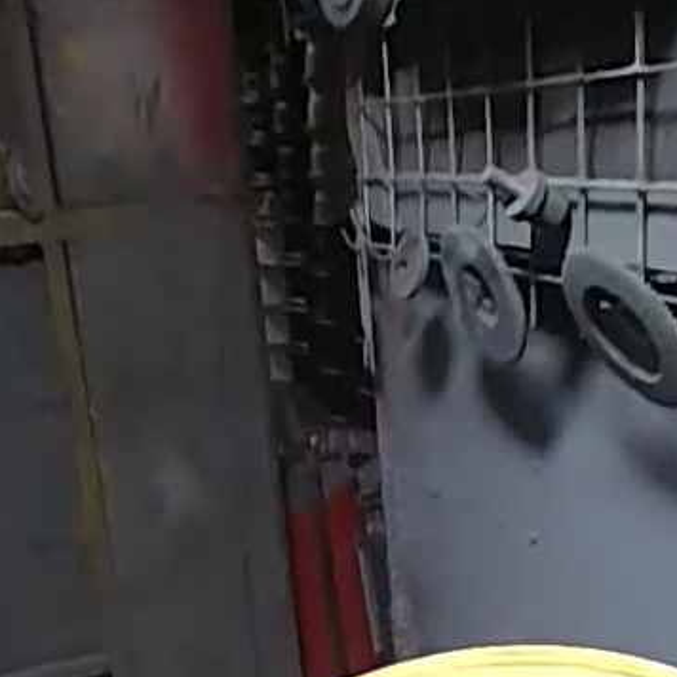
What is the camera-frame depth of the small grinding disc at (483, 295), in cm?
80.6
